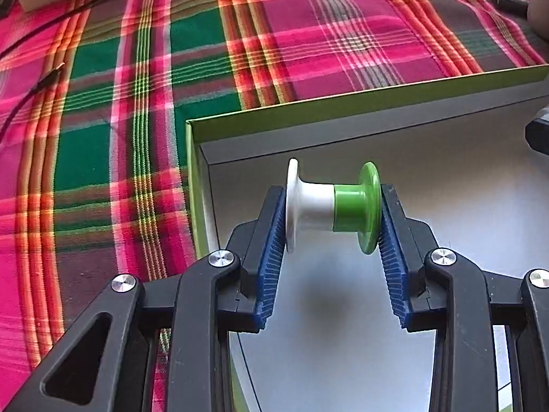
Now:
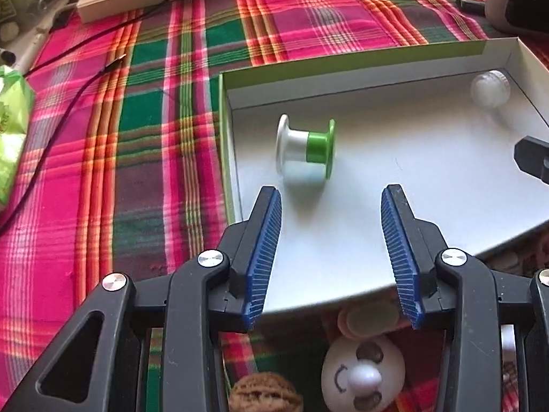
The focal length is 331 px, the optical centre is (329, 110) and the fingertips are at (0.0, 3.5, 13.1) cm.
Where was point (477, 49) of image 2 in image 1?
[537, 77]
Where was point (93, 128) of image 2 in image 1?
[23, 181]
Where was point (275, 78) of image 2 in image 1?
[273, 125]
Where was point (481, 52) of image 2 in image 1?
[542, 79]
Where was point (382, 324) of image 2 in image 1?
out of view
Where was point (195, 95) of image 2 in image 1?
[155, 134]
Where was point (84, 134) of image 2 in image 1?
[15, 189]
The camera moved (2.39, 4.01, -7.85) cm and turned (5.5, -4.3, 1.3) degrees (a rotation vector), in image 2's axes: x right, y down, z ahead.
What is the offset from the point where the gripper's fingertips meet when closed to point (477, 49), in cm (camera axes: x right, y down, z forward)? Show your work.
Match in image 1: (537, 77)
Lens distortion: too large to triangulate
Depth by eye ≈ 24.2 cm
Right of the camera ≈ 11.8 cm
Down from the camera ≈ -4.9 cm
Offset = (right, down, depth) - fingertips = (11.8, -4.9, 24.2) - (0.0, 3.5, 13.1) = (11.8, -8.4, 11.1) cm
Is that point where the fingertips would close? no
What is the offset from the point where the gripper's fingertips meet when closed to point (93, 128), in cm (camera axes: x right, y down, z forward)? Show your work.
Match in image 1: (23, 181)
Lens distortion: too large to triangulate
Depth by eye ≈ 20.7 cm
Right of the camera ≈ -18.2 cm
Down from the camera ≈ 1.4 cm
Offset = (right, down, depth) - fingertips = (-18.2, 1.4, 20.7) - (0.0, 3.5, 13.1) = (-18.2, -2.1, 7.6) cm
Is that point where the fingertips would close? no
